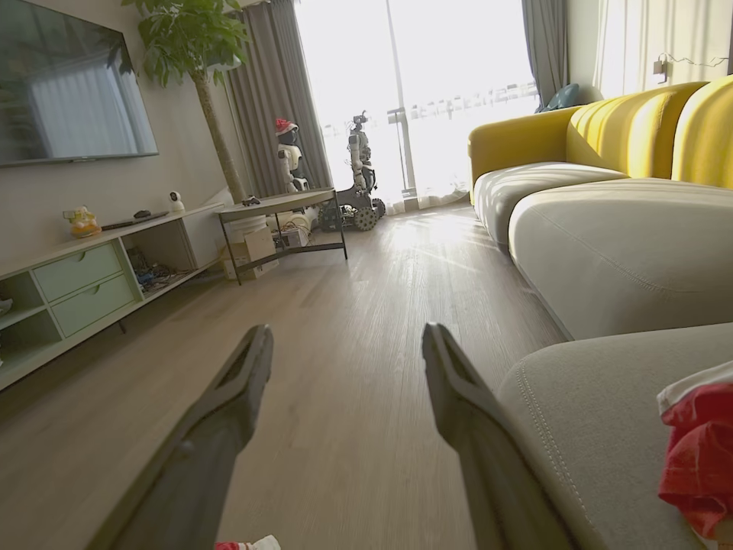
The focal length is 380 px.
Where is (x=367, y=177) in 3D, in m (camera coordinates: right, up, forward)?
(0.007, 0.866, 3.383)

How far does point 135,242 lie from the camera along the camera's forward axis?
2180 mm

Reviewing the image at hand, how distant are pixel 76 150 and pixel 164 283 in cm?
81.3

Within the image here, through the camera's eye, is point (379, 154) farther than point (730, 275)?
Yes

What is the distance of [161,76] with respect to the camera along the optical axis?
2618 millimetres

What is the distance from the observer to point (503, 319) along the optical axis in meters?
1.321

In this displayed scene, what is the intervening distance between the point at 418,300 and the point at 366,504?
974 mm

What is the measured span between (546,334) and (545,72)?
3.078 meters

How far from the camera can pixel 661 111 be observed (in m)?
1.506

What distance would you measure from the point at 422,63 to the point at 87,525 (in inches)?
154.59

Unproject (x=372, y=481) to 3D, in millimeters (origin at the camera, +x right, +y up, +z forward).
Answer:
(13, -421, 773)

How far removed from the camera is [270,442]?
93.2cm

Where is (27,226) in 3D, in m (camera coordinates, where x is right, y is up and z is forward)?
(-1.526, 0.219, 1.592)

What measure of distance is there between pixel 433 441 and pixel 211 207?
82.00 inches

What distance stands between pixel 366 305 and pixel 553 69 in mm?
3000

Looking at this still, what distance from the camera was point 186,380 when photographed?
51.77 inches

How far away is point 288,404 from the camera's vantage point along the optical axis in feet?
3.531

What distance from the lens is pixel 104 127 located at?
2048mm

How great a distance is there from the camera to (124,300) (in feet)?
5.546

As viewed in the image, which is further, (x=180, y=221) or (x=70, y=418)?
(x=180, y=221)

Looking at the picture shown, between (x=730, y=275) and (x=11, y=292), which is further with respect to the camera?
(x=11, y=292)

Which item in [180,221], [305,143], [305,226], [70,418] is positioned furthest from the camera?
[305,143]

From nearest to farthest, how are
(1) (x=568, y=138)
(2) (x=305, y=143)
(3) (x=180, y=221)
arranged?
(3) (x=180, y=221) < (1) (x=568, y=138) < (2) (x=305, y=143)
